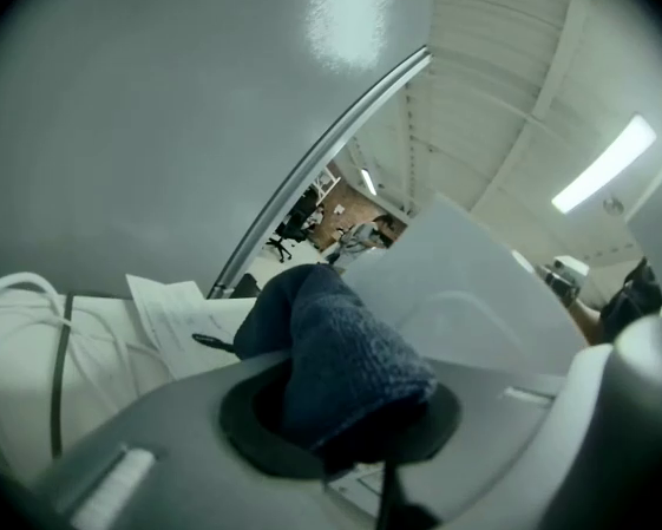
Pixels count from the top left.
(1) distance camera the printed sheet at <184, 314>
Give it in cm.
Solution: 17.6 cm
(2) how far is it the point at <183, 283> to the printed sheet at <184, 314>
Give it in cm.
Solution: 5.3 cm
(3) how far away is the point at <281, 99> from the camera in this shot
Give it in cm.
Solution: 16.6 cm
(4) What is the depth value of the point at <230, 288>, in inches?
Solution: 15.5 in
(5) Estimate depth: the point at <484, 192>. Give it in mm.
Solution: 1885 mm
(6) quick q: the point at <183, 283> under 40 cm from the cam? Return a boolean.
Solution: True
